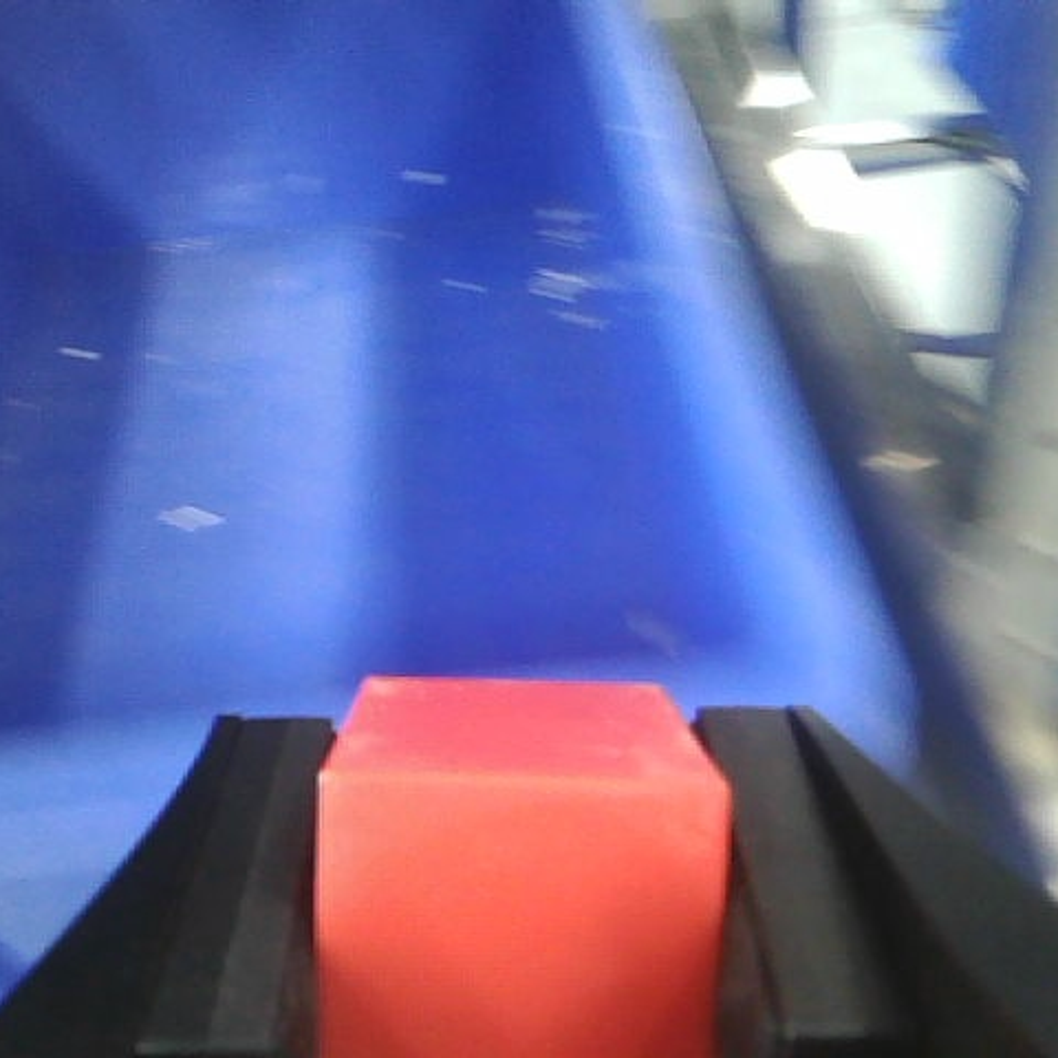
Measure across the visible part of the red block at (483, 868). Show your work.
True size ≈ 3.4 cm
Opposite edges: (316, 868), (730, 868)
Size in the image = 730 - 316 = 414 px
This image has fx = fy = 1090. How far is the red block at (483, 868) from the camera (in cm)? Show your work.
Distance from the camera = focal length * true size / size in the image = 1090 * 3.4 / 414 = 9.0 cm
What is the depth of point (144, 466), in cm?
52.6
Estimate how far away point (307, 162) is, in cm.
60.6
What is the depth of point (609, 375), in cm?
54.3
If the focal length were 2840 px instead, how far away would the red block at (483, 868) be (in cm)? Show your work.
Distance from the camera = focal length * true size / size in the image = 2840 * 3.4 / 414 = 23.3 cm
